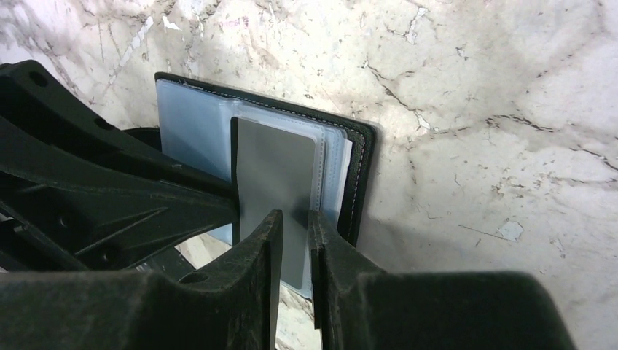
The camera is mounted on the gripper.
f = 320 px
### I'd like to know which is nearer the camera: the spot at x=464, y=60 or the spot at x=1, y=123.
The spot at x=464, y=60

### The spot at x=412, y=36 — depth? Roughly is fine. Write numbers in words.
Eleven centimetres

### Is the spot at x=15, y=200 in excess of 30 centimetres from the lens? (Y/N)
N

